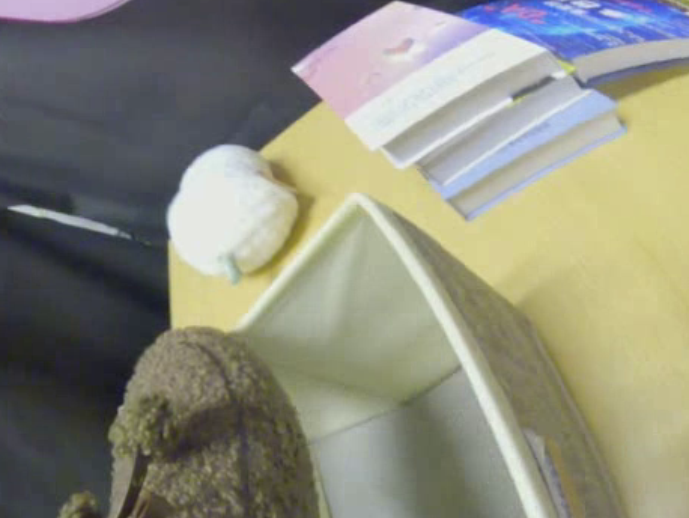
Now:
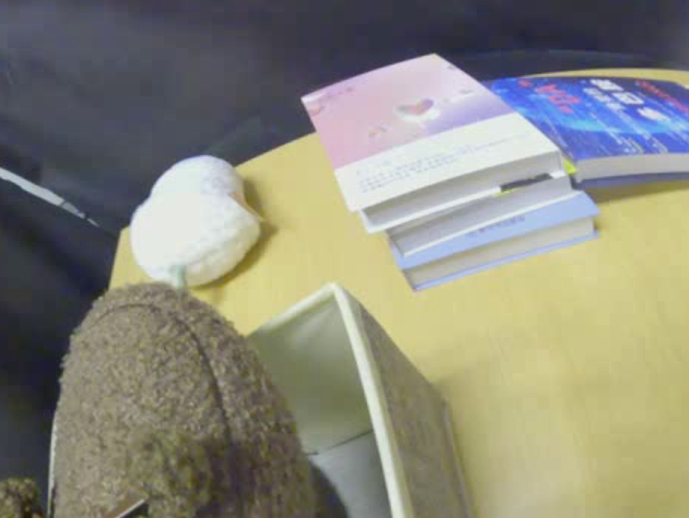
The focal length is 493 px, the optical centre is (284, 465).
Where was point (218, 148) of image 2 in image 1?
[236, 139]
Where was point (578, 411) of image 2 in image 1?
[674, 304]
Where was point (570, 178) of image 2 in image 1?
[574, 77]
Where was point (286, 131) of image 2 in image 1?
[295, 109]
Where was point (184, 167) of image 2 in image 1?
[203, 160]
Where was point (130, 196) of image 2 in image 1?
[165, 204]
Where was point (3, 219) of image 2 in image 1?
[50, 254]
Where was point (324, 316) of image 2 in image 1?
[358, 233]
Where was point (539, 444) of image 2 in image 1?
[646, 348]
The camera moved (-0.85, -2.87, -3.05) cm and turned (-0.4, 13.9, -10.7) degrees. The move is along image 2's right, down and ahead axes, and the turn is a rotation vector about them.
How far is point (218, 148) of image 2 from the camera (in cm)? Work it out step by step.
Same point in image 1: (236, 139)
Lens distortion: too large to triangulate
Estimated depth ≈ 62.5 cm
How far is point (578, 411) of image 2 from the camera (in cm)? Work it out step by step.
Same point in image 1: (674, 304)
Lens distortion: too large to triangulate
Estimated depth ≈ 28.4 cm
